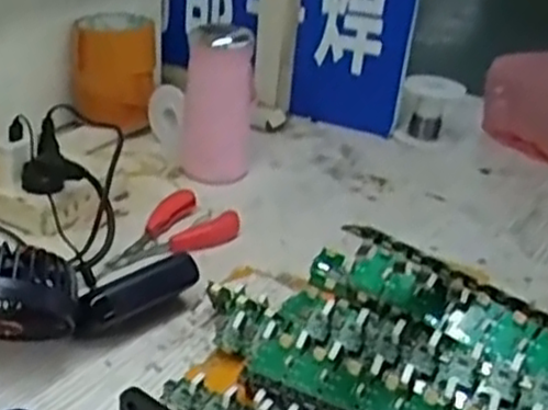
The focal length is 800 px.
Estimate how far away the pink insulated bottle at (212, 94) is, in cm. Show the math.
Edge pixels: (223, 24), (212, 183)
Actual span ≈ 15.6 cm
Span in pixels = √((223 − 212)² + (183 − 24)²) = 159 px
Depth = focal length × actual span ÷ span in pixels = 800 × 15.6 ÷ 159 = 78.5 cm
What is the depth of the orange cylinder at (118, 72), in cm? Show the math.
Edge pixels: (123, 12), (124, 132)
Actual span ≈ 13.1 cm
Span in pixels = √((124 − 123)² + (132 − 12)²) = 120 px
Depth = focal length × actual span ÷ span in pixels = 800 × 13.1 ÷ 120 = 87.3 cm
